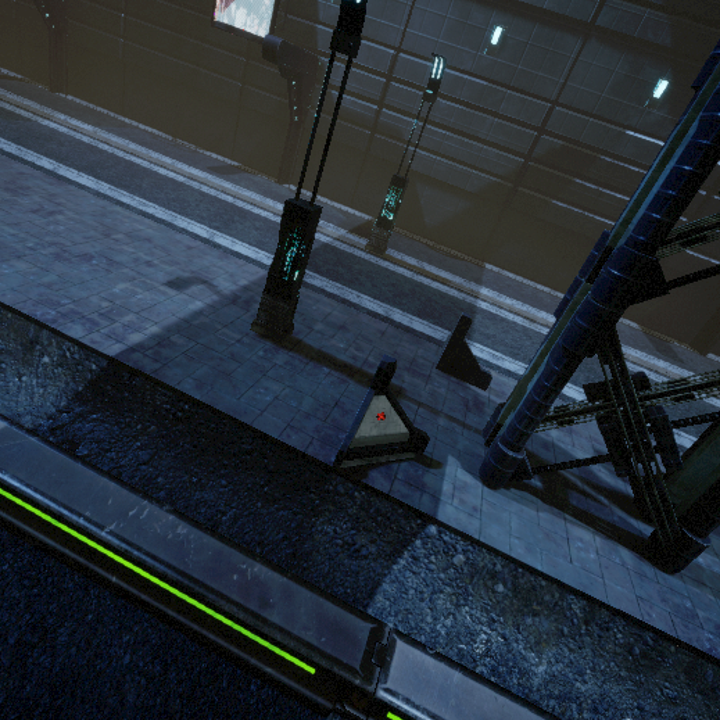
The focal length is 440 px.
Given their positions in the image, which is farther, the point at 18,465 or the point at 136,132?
the point at 136,132

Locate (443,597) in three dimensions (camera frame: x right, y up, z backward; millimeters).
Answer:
(1028, -2960, -5698)

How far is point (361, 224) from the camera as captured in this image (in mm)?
17397

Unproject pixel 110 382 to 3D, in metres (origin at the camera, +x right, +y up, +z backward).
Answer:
(-3.64, -0.31, -6.34)

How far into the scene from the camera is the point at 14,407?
613 centimetres

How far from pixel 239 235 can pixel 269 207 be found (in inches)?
146

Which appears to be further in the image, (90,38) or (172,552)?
(90,38)

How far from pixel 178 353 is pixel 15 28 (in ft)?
80.5

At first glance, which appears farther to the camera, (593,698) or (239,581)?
(593,698)

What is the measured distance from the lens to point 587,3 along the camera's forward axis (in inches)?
557

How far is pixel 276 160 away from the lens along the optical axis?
19.2m

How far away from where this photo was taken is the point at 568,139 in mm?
15880

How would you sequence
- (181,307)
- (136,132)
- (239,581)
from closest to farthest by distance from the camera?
(239,581)
(181,307)
(136,132)

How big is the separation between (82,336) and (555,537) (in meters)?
7.36

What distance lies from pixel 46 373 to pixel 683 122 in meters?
8.78

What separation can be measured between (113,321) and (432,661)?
646cm

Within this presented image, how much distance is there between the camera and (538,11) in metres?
14.7

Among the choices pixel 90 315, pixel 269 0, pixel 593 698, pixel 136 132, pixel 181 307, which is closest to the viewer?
pixel 593 698

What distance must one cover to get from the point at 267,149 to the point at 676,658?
20.3 metres

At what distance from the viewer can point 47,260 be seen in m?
7.89

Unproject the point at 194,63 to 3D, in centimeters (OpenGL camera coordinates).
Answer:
(-708, 1269, -1831)

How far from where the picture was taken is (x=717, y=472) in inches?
238

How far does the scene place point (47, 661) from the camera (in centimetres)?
419
